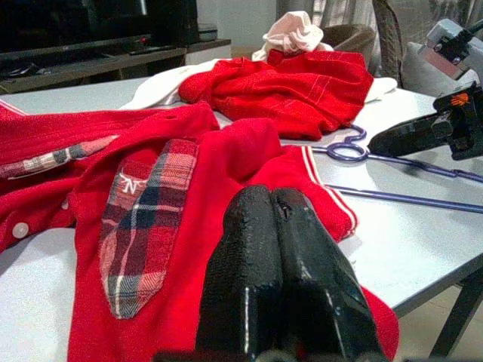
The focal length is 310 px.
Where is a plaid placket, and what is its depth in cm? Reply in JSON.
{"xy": [138, 237], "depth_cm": 16.7}
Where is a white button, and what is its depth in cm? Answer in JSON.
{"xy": [20, 229], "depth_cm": 22.7}
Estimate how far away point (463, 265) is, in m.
0.201
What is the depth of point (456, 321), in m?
0.559
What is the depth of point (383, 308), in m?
0.168
